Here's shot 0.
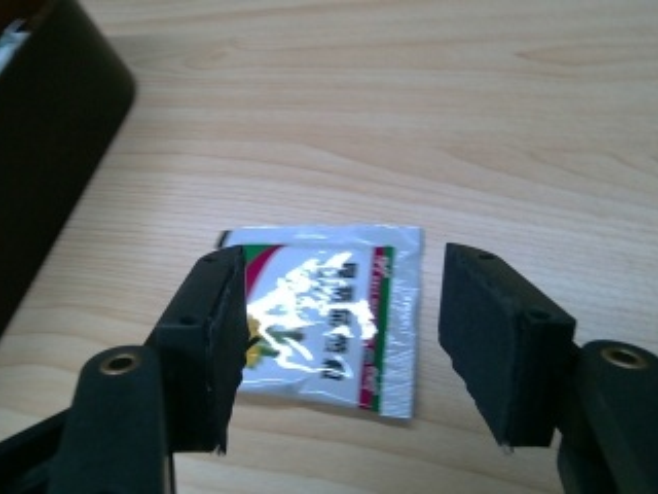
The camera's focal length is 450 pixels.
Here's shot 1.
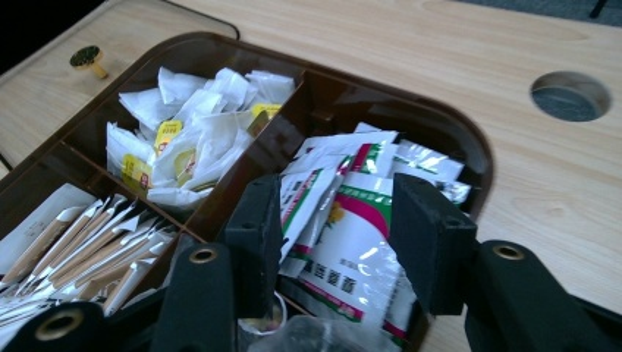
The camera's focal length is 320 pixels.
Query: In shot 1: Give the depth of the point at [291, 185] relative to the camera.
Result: 7.8 inches
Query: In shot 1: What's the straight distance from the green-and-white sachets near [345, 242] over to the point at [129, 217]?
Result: 6.1 inches
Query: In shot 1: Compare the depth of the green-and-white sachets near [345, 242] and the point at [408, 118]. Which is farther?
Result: the point at [408, 118]
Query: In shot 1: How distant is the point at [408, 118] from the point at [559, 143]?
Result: 4.5 inches
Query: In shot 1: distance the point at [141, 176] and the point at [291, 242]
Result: 4.8 inches
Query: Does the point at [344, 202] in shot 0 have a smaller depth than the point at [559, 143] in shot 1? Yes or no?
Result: yes
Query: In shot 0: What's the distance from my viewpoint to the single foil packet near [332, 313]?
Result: 6.2 inches
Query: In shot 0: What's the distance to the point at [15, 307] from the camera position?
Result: 7.7 inches
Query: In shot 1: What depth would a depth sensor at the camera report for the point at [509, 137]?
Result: 8.8 inches
